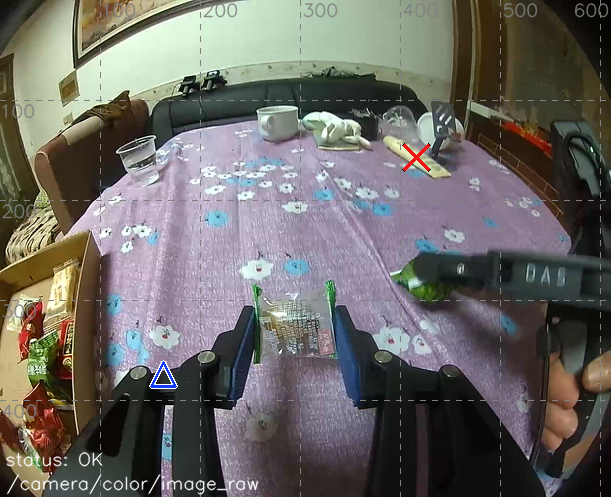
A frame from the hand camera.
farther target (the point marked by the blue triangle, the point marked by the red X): the point marked by the red X
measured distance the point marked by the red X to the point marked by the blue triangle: 43.0 cm
